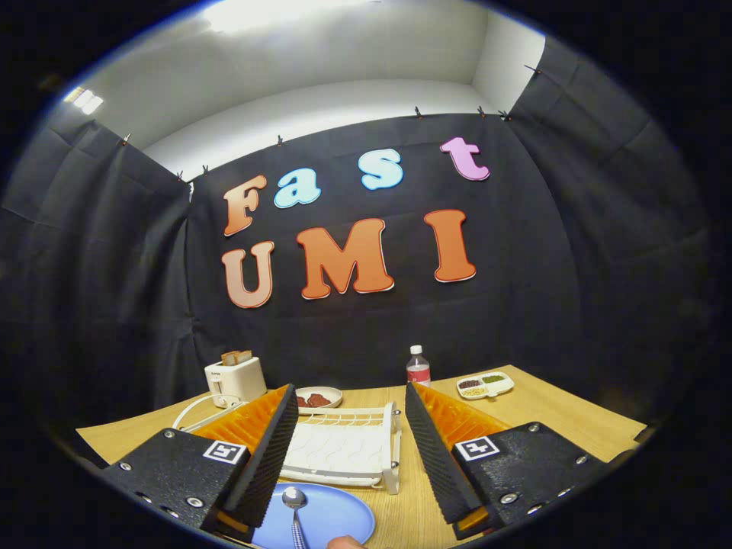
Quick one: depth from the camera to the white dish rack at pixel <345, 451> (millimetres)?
351
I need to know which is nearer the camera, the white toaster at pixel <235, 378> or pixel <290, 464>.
pixel <290, 464>
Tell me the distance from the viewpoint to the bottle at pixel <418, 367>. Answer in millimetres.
561
